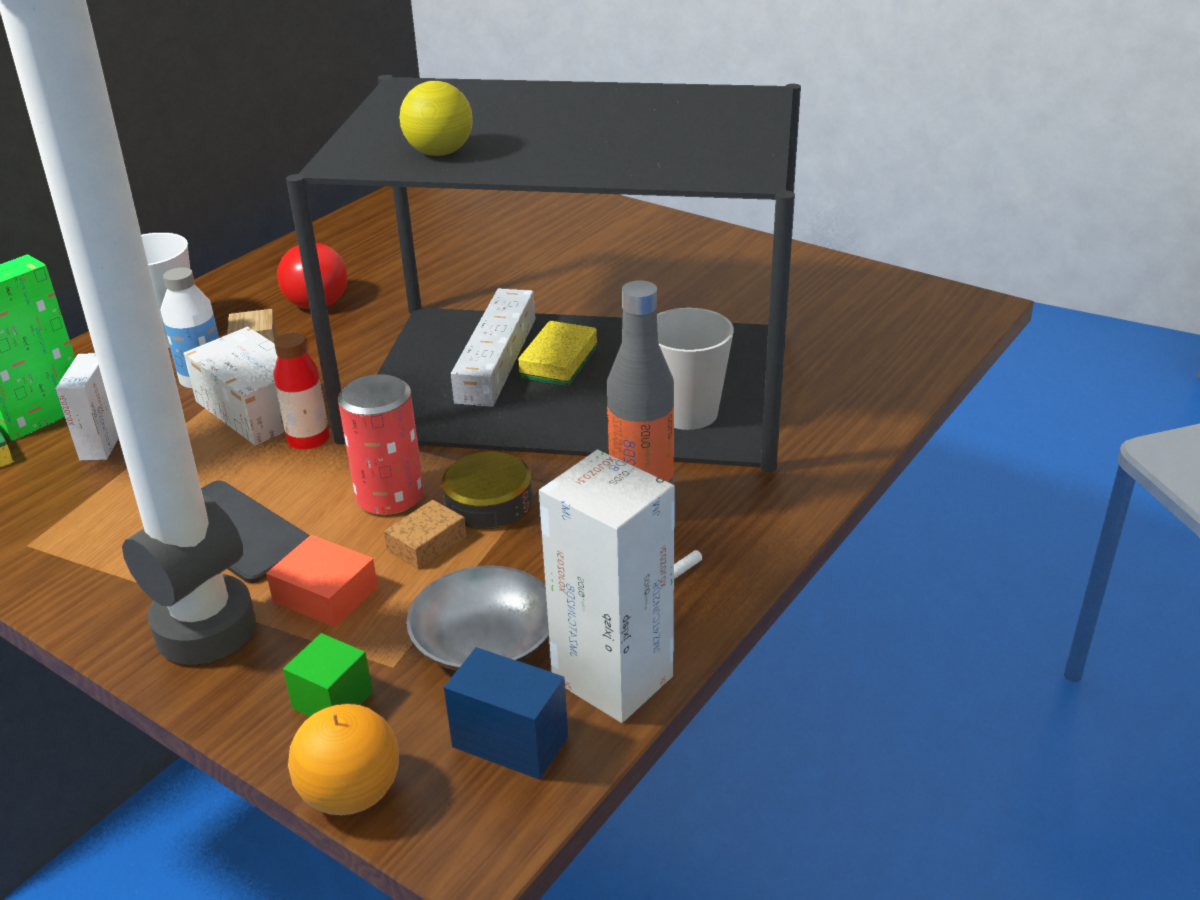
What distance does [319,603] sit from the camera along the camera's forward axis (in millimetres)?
1041

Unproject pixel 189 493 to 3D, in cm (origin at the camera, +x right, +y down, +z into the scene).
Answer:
(-31.5, 3.3, 94.5)

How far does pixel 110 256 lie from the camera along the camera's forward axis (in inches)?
32.06

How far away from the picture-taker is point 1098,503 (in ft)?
7.952

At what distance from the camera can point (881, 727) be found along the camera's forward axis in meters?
1.966

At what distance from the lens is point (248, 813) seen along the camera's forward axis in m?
1.862

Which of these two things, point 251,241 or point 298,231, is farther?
point 251,241

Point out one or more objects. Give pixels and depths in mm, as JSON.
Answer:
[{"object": "box", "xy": [609, 581], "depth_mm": 875}]

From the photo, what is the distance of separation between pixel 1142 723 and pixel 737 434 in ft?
3.610

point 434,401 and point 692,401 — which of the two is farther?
point 434,401

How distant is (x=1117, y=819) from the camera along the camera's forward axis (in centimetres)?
180.8

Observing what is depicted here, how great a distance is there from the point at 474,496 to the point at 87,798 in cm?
105.2

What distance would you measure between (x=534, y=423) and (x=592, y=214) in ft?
1.764

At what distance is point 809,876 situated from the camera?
1.744 m

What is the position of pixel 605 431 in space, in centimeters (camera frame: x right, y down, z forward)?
(0.6, -1.9, 127.1)

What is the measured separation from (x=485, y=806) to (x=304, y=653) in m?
0.191

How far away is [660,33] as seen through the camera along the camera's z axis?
3.211 m

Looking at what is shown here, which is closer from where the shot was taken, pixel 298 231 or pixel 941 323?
pixel 298 231
